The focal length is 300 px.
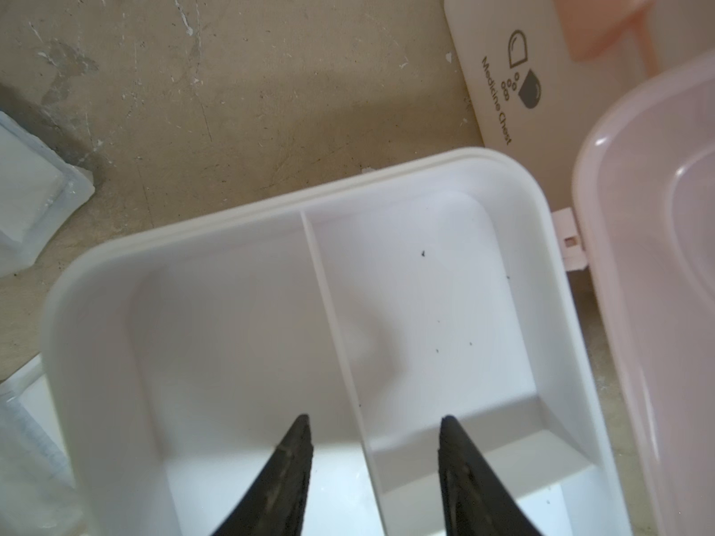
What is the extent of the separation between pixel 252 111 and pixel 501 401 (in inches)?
9.12

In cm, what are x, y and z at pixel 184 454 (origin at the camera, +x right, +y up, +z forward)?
(-6.2, -6.3, 11.4)

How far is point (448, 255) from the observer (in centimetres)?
11.9

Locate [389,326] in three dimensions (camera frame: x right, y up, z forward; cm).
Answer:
(1.3, -2.1, 11.8)

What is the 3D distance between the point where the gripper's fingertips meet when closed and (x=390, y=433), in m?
0.025

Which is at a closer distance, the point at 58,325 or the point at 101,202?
the point at 58,325

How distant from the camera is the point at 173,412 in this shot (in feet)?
0.372

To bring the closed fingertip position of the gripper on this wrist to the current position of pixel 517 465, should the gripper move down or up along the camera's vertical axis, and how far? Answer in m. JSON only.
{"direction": "down", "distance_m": 0.019}

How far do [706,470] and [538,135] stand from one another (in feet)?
0.506

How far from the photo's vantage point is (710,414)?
3.57 inches

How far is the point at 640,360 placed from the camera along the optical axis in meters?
0.097

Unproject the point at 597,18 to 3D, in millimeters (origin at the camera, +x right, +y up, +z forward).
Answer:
(92, 90, 108)

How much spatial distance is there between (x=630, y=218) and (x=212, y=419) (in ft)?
0.530

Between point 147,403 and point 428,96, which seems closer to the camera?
point 147,403

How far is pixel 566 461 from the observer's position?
0.339 ft

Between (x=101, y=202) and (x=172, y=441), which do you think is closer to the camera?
(x=172, y=441)

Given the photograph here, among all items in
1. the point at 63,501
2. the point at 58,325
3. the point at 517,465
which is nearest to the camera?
the point at 58,325

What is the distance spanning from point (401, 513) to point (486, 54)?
0.238 meters

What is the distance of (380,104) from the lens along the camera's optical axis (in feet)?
0.747

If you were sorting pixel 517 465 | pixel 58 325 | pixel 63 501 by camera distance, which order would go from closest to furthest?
pixel 58 325 → pixel 517 465 → pixel 63 501

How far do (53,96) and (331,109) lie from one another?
0.188 meters

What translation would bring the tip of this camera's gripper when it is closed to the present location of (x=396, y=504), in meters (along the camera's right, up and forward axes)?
(0.008, -0.032, 0.015)

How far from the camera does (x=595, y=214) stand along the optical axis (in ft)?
0.319

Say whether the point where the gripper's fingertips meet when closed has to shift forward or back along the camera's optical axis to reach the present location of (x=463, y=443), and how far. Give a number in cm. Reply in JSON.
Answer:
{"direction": "back", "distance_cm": 1.7}

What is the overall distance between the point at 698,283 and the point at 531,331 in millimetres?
52

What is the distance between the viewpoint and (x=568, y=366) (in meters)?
0.102

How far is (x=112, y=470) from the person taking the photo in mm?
94
